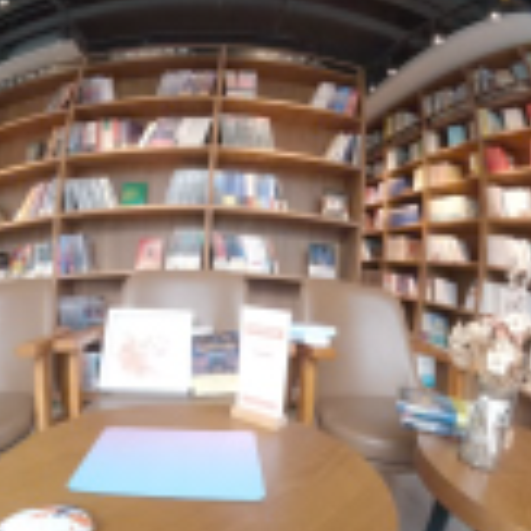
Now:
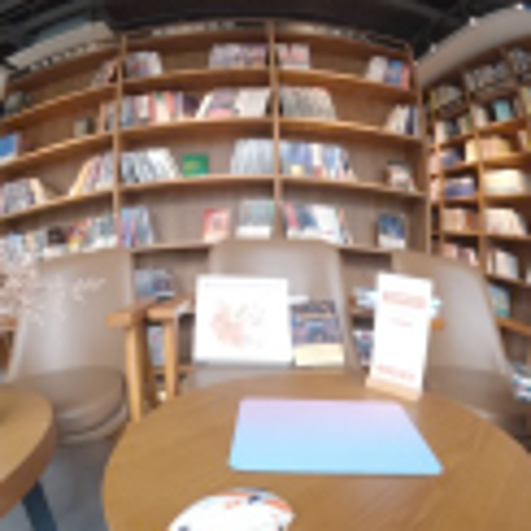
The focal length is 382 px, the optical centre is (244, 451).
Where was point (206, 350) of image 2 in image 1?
[111, 379]
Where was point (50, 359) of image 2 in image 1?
out of view
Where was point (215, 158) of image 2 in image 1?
[153, 187]
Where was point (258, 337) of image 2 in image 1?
[161, 367]
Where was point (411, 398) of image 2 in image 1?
[272, 427]
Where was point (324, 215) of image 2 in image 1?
[252, 245]
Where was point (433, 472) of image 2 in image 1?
[254, 498]
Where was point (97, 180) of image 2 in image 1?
[41, 206]
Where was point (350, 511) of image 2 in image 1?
[151, 530]
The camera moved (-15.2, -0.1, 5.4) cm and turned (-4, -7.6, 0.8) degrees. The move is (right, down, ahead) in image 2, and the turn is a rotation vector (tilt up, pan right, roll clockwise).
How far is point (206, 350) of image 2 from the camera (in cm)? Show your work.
In image 1: (111, 379)
Lens distortion: too large to triangulate
Depth by eye ≈ 108.2 cm
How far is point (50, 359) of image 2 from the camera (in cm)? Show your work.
In image 1: out of view, so can't triangulate
Depth by eye ≈ 114.6 cm
